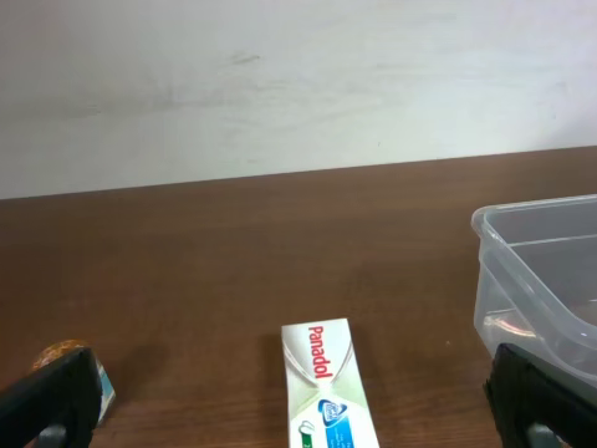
**Question:** To get my fingers lined up with the box @ 328,408, which way and how far do I move sideways in centimetres?
**Answer:** Right by 1.9 centimeters

**Question:** Depth estimate for the box @ 328,408, please.
A. 12.5 centimeters
B. 45.5 centimeters
C. 6.6 centimeters
D. 23.9 centimeters
**Answer:** D

**Question:** In the wrist-mounted camera's picture, how far above or below the tool's aim does the box @ 328,408 appear?
A. down by 13.1 centimeters
B. up by 13.1 centimeters
**Answer:** A

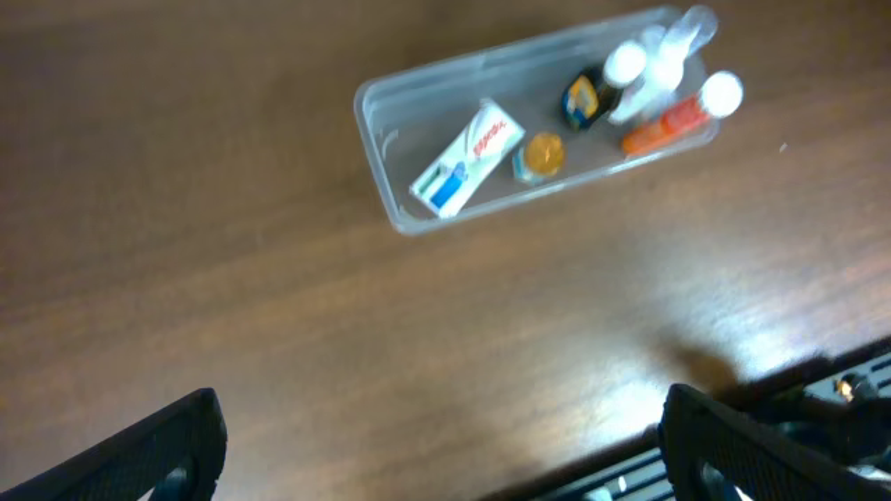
**Question:** To get my fingers lined up with the container @ 415,105, which way and how far do I move sideways?
A. right by 3.0 centimeters
B. left by 3.0 centimeters
**Answer:** B

**Question:** Depth estimate for the container @ 415,105, please.
A. 30.0 centimeters
B. 43.2 centimeters
**Answer:** B

**Question:** In the wrist-mounted camera's picture, how far above or below the tool's aim does the container @ 415,105 appear in centimetres?
**Answer:** Up by 0.8 centimeters

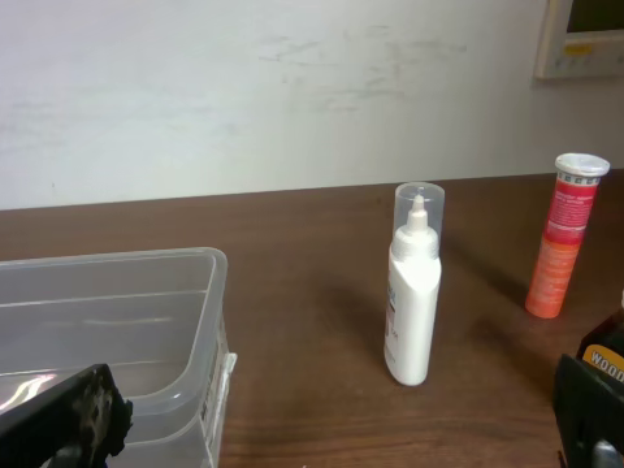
**Question:** To get my fingers lined up with the orange Redoxon tube @ 583,168, which way and how far do I move sideways?
A. right by 18.4 centimeters
B. left by 18.4 centimeters
**Answer:** A

**Question:** Depth estimate for the orange Redoxon tube @ 583,168, please.
A. 114.4 centimeters
B. 72.7 centimeters
C. 29.3 centimeters
D. 46.1 centimeters
**Answer:** C

